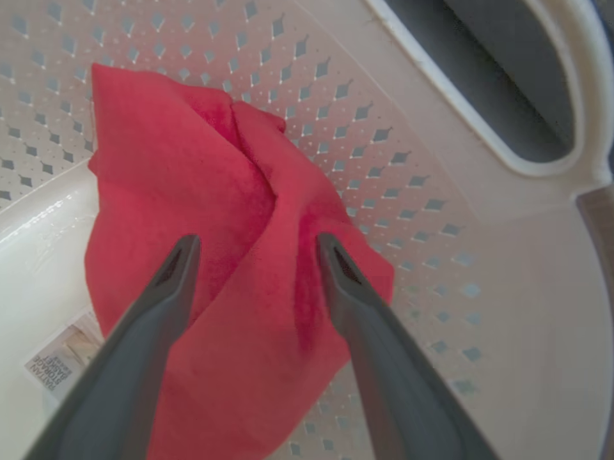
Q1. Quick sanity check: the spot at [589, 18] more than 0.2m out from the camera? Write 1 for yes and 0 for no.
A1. 0

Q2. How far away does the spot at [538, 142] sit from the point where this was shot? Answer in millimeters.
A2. 105mm

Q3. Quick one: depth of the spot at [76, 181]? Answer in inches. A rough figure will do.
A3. 7in

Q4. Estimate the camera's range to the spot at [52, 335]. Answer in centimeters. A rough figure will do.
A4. 16cm

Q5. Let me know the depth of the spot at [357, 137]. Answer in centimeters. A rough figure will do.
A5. 14cm

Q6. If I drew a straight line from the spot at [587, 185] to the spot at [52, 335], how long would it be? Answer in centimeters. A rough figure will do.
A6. 25cm

